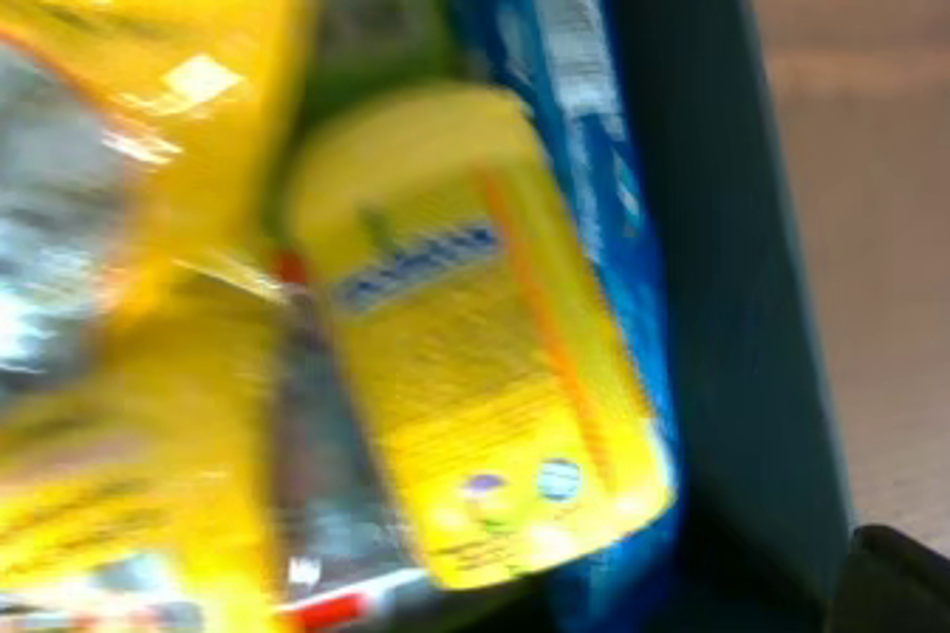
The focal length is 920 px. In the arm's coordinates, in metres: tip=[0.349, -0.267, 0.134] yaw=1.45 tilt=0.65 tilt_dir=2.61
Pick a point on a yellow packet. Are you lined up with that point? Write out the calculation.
Yellow packet: at (108, 484)
Going straight down, the gripper lands at: (287, 493)
Offset right in the picture ≈ -0.029 m
Offset up in the picture ≈ 0.001 m
Picture right, in the arm's axes = (cos(yaw), sin(yaw)) = (cos(1.45), sin(1.45)) = (0.121, 0.993)
Picture up, in the arm's axes = (-sin(yaw), cos(yaw)) = (-0.993, 0.121)
Move = offset right × picture right + offset up × picture up = -0.029 × (0.121, 0.993) + 0.001 × (-0.993, 0.121) = (-0.005, -0.029) m
New position = tip + move = (0.349, -0.267) + (-0.005, -0.029) = (0.344, -0.296) m
Length of the move = √((-0.005)² + (-0.029)²) = 0.029 m
Lined up (within 0.02 m)? 0.029 ≥ 0.02, so no
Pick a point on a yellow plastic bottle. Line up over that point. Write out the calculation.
Yellow plastic bottle: at (487, 363)
Going straight down, the gripper lands at: (287, 493)
Offset right in the picture ≈ 0.035 m
Offset up in the picture ≈ 0.022 m
Picture right, in the arm's axes = (cos(yaw), sin(yaw)) = (cos(1.45), sin(1.45)) = (0.121, 0.993)
Picture up, in the arm's axes = (-sin(yaw), cos(yaw)) = (-0.993, 0.121)
Move = offset right × picture right + offset up × picture up = 0.035 × (0.121, 0.993) + 0.022 × (-0.993, 0.121) = (-0.018, 0.037) m
New position = tip + move = (0.349, -0.267) + (-0.018, 0.037) = (0.331, -0.230) m
Length of the move = √((-0.018)² + 0.037²) = 0.041 m
Lined up before moving (within 0.02 m)? 0.041 ≥ 0.02, so no
